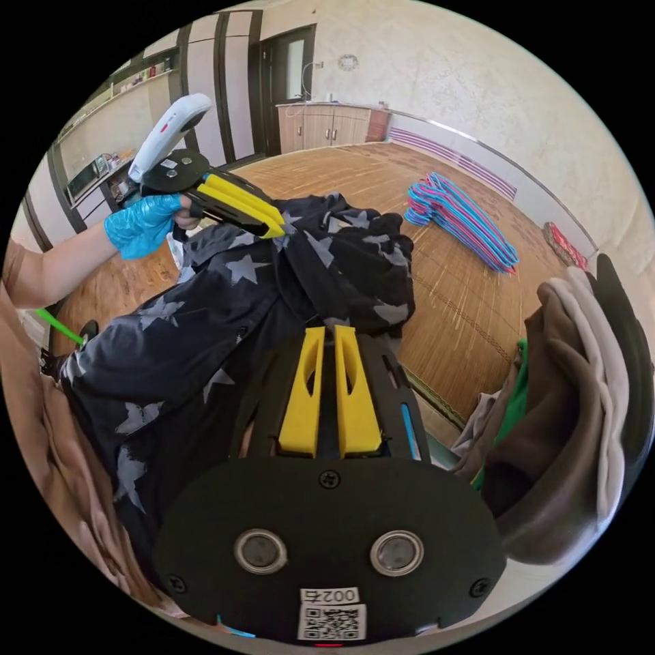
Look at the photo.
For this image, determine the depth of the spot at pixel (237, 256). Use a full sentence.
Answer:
The camera is separated from the spot at pixel (237, 256) by 0.324 metres.
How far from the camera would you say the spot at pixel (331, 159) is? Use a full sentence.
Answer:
The photo places the spot at pixel (331, 159) at a depth of 0.753 metres.
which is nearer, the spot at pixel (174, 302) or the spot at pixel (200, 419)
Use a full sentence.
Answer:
Between the spot at pixel (174, 302) and the spot at pixel (200, 419), the one that comes first in depth is the spot at pixel (200, 419).
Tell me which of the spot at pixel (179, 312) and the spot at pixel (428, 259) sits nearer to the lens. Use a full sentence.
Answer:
Comparing the spot at pixel (179, 312) and the spot at pixel (428, 259), the smaller distance from the camera belongs to the spot at pixel (179, 312).
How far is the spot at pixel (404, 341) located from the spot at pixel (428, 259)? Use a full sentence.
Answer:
distance from the spot at pixel (404, 341) to the spot at pixel (428, 259) is roughly 0.242 metres
